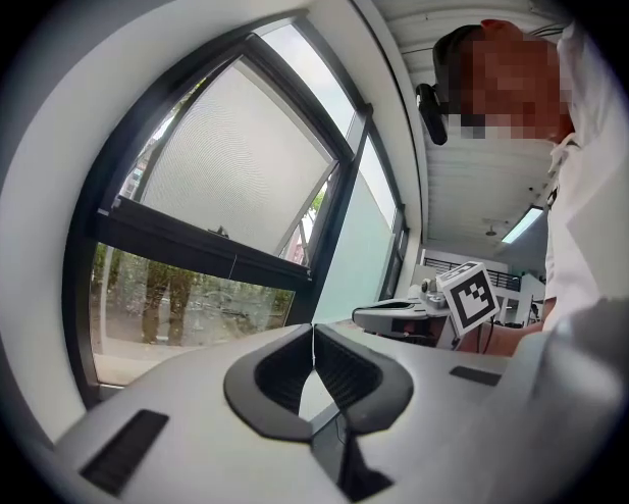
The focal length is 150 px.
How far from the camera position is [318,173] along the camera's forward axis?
3.050 ft

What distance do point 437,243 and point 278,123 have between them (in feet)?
14.59

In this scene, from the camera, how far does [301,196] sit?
928 mm

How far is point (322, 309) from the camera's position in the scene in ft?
3.76

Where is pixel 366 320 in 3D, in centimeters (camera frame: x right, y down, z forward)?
(7.4, 9.8, 20.3)

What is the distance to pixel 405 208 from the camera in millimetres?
2416

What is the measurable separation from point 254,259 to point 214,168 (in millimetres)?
457

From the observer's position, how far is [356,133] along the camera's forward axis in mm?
950

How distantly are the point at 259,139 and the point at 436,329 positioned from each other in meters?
0.89

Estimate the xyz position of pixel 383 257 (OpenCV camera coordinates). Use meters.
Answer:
(1.009, 0.083, 2.136)

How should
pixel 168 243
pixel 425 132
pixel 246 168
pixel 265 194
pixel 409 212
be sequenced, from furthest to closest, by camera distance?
pixel 409 212
pixel 425 132
pixel 265 194
pixel 246 168
pixel 168 243

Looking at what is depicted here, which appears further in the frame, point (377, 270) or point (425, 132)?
point (377, 270)

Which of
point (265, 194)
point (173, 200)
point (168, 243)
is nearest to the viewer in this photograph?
point (168, 243)

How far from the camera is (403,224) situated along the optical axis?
2575 mm

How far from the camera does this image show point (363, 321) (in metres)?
0.21

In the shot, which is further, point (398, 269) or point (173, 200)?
point (398, 269)

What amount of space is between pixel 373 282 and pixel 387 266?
41.8cm

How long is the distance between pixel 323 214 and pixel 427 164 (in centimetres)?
193.0

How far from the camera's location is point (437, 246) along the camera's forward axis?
3423mm

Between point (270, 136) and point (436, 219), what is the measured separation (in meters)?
3.45

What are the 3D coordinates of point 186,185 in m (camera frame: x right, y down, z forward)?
(-0.553, -0.289, 0.517)

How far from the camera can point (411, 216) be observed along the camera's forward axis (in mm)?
2579

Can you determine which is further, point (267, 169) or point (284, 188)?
point (284, 188)
